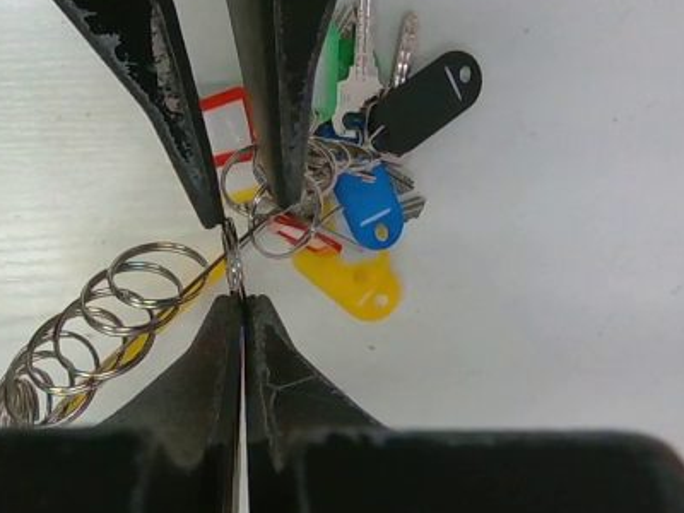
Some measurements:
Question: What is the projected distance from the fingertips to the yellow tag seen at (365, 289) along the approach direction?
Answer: Moving straight along its axis, the tool tip reaches the level of the yellow tag seen at (365, 289) after 61mm.

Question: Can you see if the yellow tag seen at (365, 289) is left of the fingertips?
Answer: no

